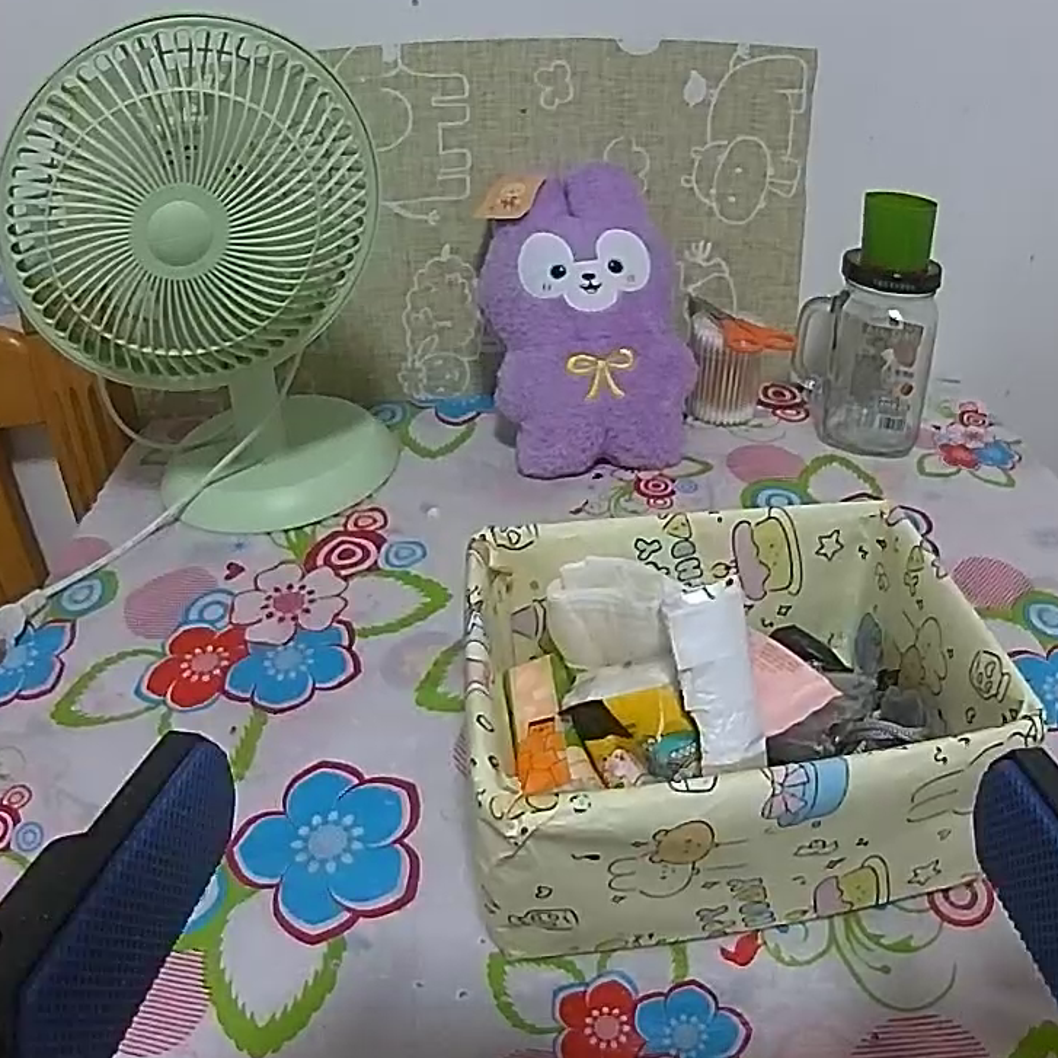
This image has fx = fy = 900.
From the camera's view, is the claim 'the purple plush toy is not right of the green desk fan' mistaken?
[A] no [B] yes
B
Going by the picture, should the green desk fan be shifted left or right to make it more off-centre?
[A] right [B] left
B
